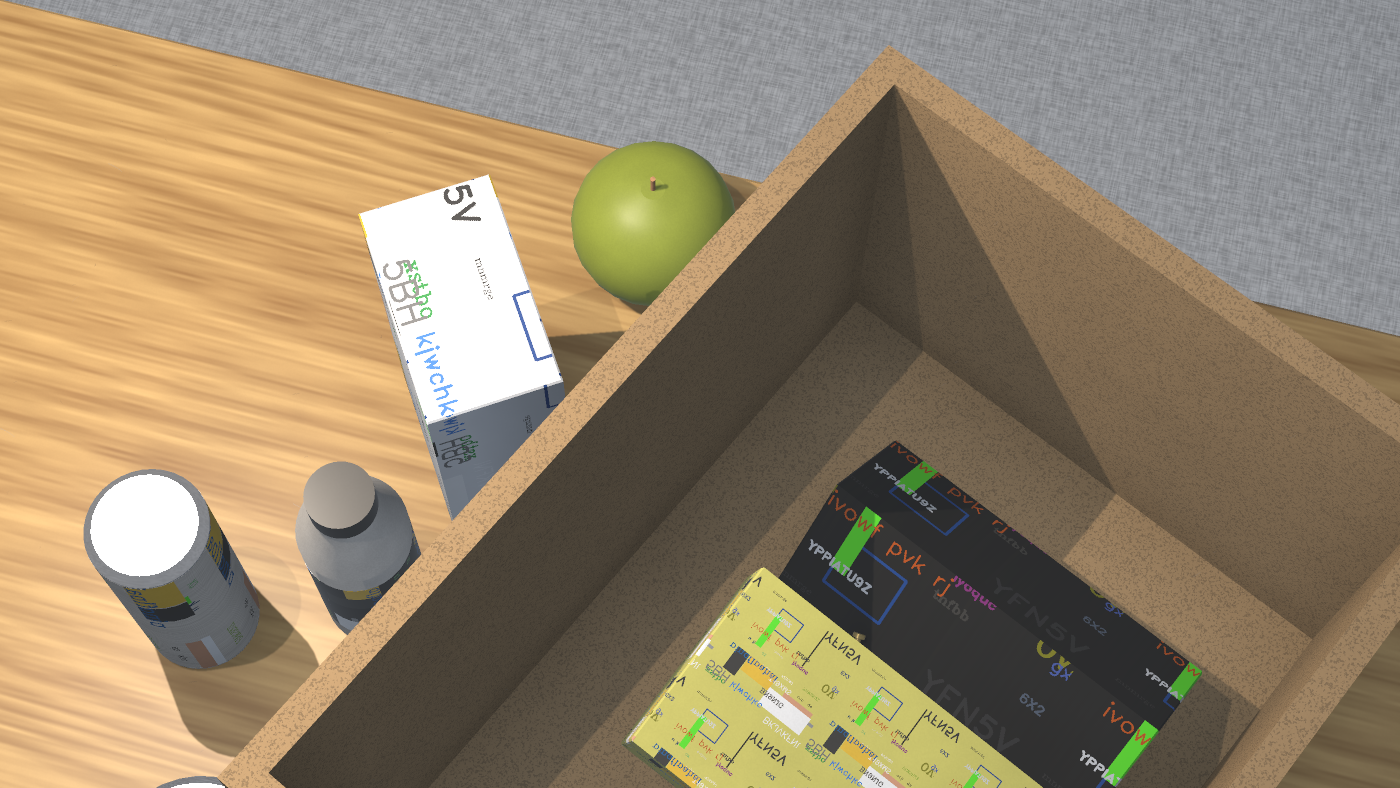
The box at [987, 624] lies at roughly 100.2 centimeters from the camera.
In camera coordinates, the can at [172, 567] has a depth of 96.3 centimeters.
Of pixel [1213, 67] and the bottle at [353, 539], the one nearer the lens is the bottle at [353, 539].
Between pixel [695, 51] and pixel [634, 698], the one lying at greater depth is pixel [695, 51].
Pixel [1035, 744] lies at roughly 100.8 centimeters from the camera.
The can at [172, 567] lies at a distance from the box at [987, 624] of about 34.8 centimeters.
Along the camera's viewing axis, pixel [674, 103] is 200.5 centimeters out.
